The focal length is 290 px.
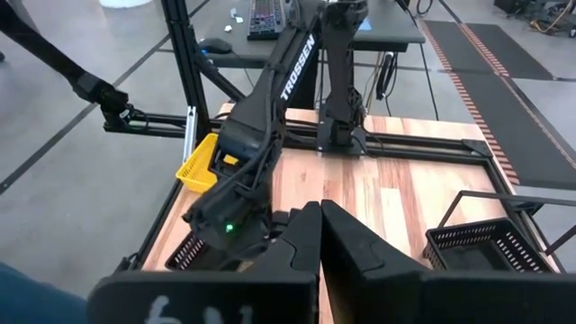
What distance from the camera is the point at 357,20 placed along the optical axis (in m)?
0.427

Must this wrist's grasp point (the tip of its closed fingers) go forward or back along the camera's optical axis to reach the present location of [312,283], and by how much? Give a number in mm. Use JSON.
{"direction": "back", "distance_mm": 73}

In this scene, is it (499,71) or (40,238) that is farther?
(499,71)

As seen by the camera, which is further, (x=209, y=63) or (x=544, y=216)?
(x=544, y=216)

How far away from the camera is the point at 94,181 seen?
188.5cm

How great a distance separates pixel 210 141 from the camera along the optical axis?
0.721 meters

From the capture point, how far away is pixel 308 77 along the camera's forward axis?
3.588 feet

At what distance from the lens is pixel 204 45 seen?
1.047m

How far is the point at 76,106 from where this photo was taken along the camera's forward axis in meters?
2.492

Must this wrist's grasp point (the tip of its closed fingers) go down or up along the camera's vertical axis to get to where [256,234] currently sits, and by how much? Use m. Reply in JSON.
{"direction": "down", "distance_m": 0.084}

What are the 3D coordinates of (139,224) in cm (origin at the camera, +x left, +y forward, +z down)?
(87.3, 165.1, 34.9)

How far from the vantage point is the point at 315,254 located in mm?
66

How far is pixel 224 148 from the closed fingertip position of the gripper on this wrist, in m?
0.280

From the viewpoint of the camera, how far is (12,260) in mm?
1490

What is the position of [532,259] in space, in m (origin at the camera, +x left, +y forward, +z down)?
(-0.388, 0.465, 0.155)

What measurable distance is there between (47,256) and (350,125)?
1.727 m

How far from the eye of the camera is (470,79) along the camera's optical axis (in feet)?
9.311

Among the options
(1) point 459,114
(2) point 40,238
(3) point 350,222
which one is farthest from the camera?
(1) point 459,114

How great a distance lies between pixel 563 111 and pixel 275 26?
8.907 ft

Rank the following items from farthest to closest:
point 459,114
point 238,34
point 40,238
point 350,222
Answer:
point 459,114 > point 40,238 > point 238,34 > point 350,222

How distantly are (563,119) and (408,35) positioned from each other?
2329 millimetres

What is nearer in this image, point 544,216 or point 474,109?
point 544,216

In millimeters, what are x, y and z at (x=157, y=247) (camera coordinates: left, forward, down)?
(260, 558, 163)

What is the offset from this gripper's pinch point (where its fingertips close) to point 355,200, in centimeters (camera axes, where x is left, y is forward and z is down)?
(-13.0, 54.3, 6.4)

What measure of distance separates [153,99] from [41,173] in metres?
0.984

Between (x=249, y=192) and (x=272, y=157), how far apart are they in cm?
5.2

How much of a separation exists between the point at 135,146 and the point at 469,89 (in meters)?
2.915
